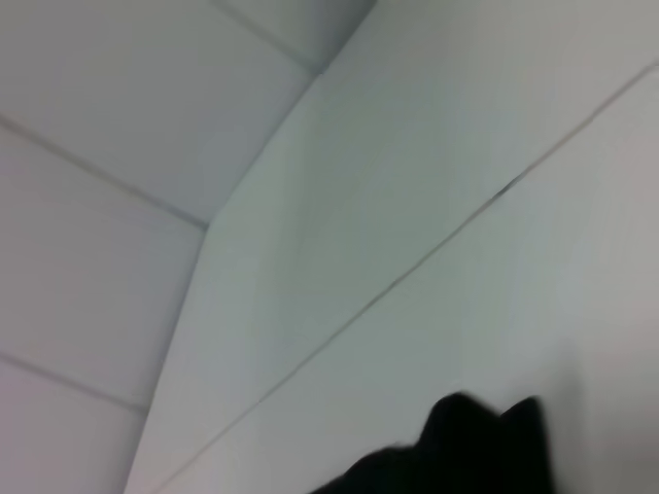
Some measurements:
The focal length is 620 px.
Question: Is pixel (x=264, y=59) more remote from the camera than pixel (x=367, y=113)?
Answer: Yes.

Question: How far is pixel (x=264, y=59) away from pixel (x=203, y=352), in m?
Answer: 0.49 m.

Question: What's the length of the vector from pixel (x=195, y=280) to pixel (x=3, y=410), in m?
Answer: 0.37 m.

Question: What's the camera depth reading for pixel (x=76, y=41), in m?
Answer: 1.00 m.

